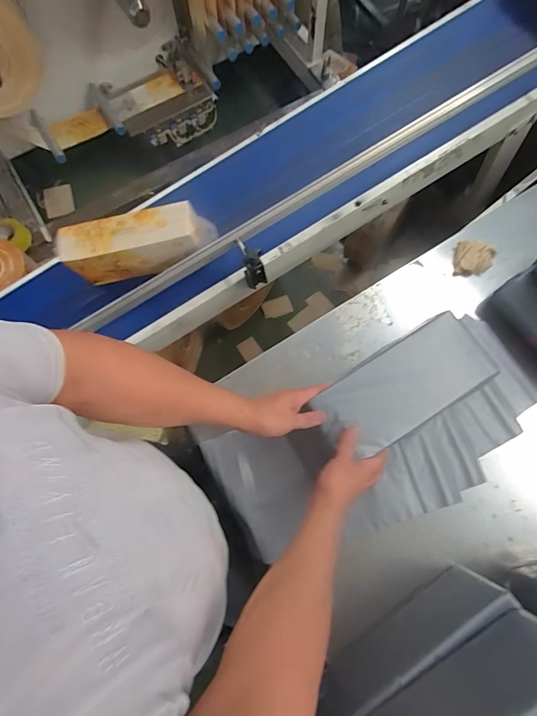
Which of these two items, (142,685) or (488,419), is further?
(488,419)

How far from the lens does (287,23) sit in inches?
65.51

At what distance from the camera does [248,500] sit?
63.1 centimetres

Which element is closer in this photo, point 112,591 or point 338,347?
point 112,591

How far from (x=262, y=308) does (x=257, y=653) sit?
54.62 inches

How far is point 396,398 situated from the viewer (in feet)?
1.934

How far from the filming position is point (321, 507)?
49.6 cm

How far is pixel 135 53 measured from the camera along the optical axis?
171.1 cm

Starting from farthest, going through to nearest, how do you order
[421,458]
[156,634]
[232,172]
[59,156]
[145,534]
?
[59,156] > [232,172] > [421,458] > [145,534] > [156,634]

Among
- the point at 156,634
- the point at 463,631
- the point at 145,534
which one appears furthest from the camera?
the point at 463,631

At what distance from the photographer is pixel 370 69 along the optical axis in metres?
1.056

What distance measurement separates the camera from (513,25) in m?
1.037

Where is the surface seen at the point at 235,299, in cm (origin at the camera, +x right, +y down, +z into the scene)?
(-8.9, -15.8, 101.7)

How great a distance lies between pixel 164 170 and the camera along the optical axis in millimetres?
1691

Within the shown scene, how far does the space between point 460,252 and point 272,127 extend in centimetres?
65.2

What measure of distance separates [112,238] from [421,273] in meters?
0.697

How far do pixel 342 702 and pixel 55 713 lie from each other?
1.527ft

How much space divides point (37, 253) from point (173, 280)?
1040 millimetres

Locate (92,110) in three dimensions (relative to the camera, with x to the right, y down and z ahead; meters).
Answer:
(-0.794, -1.115, 1.739)

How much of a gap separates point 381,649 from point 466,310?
608mm

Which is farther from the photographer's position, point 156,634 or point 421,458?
point 421,458

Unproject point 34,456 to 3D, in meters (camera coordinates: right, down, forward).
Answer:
(-0.157, 0.067, 0.249)

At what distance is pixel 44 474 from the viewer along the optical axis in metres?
0.246
